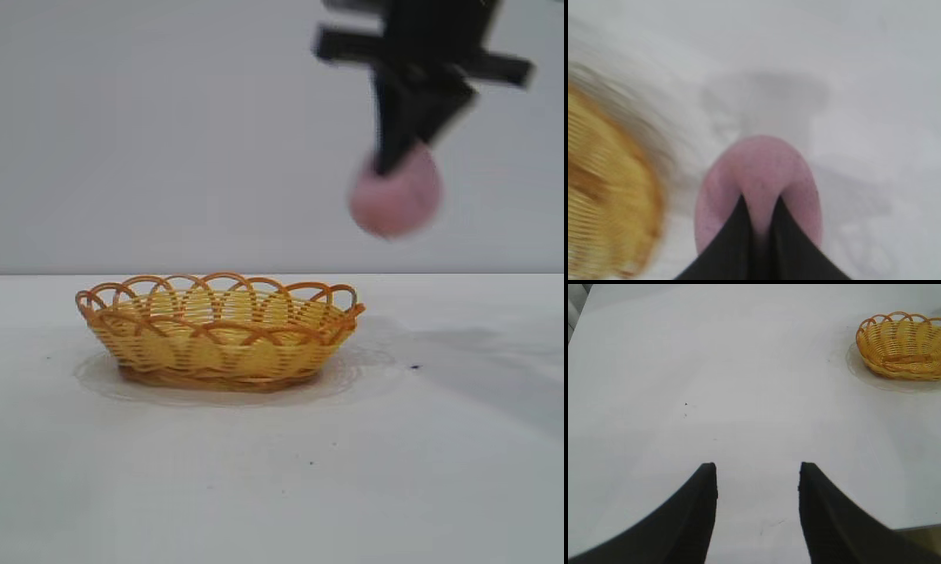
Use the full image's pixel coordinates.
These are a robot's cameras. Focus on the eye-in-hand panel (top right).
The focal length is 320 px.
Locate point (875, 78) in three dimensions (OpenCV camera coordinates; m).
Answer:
(0.080, -0.041, 0.214)

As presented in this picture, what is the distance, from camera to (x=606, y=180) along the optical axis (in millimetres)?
234

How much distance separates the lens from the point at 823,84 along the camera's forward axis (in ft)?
0.71

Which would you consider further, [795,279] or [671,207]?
[671,207]

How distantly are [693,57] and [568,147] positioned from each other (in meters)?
0.11

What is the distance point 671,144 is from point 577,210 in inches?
3.14

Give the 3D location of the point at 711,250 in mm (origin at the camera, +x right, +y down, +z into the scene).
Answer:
(-11, 28, 85)

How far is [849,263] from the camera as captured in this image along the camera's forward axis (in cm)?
25.4

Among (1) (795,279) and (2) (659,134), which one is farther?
(2) (659,134)

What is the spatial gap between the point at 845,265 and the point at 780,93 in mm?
143

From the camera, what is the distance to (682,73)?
0.22 meters

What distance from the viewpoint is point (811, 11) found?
213 millimetres

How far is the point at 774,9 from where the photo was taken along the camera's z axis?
0.21 metres

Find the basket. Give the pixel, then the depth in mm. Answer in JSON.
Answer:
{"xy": [601, 199], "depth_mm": 236}

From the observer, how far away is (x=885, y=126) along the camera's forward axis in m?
0.22

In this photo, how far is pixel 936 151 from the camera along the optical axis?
21.6cm

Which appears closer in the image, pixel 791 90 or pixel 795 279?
pixel 795 279
